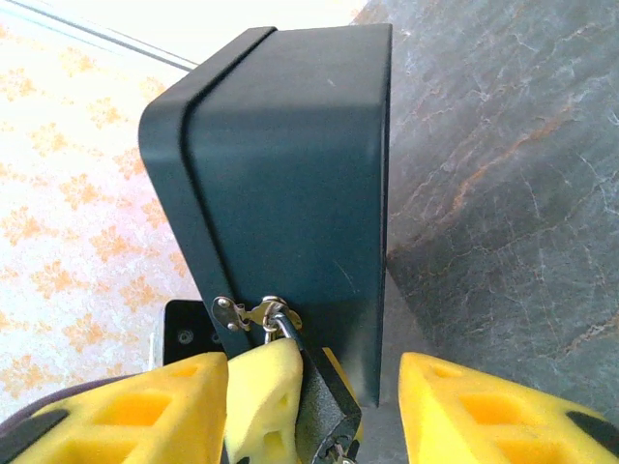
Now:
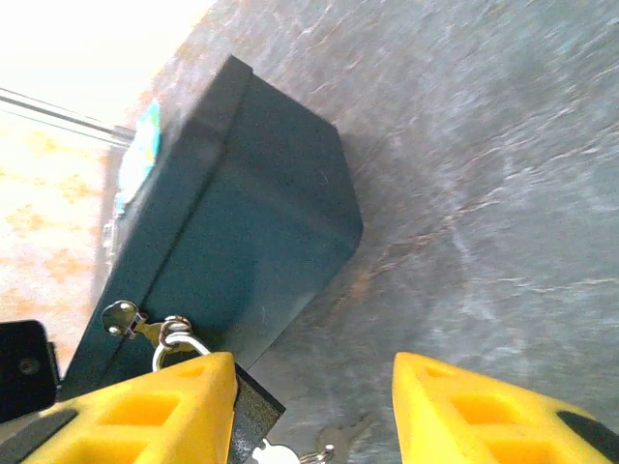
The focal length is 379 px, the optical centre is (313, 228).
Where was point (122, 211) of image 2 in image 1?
hidden
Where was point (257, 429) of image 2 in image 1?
moved
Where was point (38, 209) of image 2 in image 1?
hidden
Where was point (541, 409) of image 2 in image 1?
on the gripper
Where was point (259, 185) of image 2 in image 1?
moved
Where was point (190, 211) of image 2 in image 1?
moved
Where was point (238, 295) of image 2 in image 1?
moved
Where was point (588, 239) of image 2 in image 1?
out of view
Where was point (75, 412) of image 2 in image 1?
on the gripper
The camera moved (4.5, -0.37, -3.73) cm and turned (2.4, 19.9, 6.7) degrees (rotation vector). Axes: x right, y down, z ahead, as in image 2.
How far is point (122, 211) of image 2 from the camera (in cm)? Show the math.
Match in image 1: hidden, so can't triangulate
Depth ≈ 53.4 cm
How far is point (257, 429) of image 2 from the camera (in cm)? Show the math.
Match in image 1: it moved, so can't triangulate
Depth ≈ 14.2 cm
